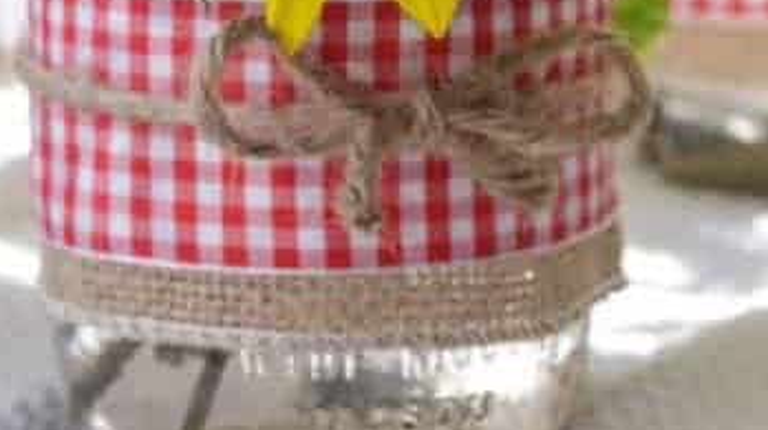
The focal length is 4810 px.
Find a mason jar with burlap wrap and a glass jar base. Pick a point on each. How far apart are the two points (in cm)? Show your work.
Mason jar with burlap wrap: at (332, 203), depth: about 69.1 cm
Glass jar base: at (327, 404), depth: about 69.9 cm
Offset in the image plane: about 3.0 cm
Depth offset = 69.9 - 69.1 = 0.8 cm
Total distance = sqrt(offset in the image plane^2 + depth offset^2) = sqrt(3.0^2 + 0.8^2) = 3.1 cm
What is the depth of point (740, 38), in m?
0.835
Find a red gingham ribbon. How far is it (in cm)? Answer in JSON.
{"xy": [285, 192], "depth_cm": 69.2}
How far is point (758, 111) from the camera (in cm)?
84.1
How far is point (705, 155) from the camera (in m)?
0.851
